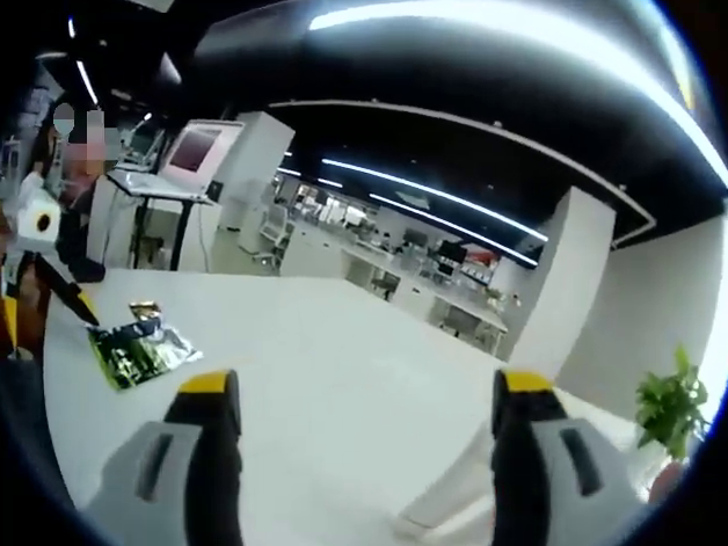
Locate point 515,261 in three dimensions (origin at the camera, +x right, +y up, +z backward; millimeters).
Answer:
(2929, 216, -4070)

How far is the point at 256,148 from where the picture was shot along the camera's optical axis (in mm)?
3980

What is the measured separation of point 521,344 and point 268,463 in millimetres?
2821

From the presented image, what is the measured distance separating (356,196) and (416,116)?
7.654ft

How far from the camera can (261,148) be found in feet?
13.316

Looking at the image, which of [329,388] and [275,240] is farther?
[275,240]

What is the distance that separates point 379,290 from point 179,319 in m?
3.169

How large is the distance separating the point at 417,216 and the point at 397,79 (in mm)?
2791

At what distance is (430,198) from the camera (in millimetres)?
4396

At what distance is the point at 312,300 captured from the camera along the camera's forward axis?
749 millimetres

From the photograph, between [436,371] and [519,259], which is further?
[519,259]

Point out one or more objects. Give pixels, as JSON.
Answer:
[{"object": "potted plant", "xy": [667, 407]}, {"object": "white tube", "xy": [449, 504]}, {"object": "booklet", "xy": [137, 348]}]

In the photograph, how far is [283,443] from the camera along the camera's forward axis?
22.3cm

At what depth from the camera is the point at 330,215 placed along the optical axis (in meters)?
4.762

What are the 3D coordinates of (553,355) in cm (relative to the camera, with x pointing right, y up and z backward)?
(214.9, -94.5, -202.9)

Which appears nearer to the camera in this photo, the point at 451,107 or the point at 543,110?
the point at 543,110

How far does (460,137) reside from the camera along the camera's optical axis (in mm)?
2647

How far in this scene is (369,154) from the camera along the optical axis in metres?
4.395
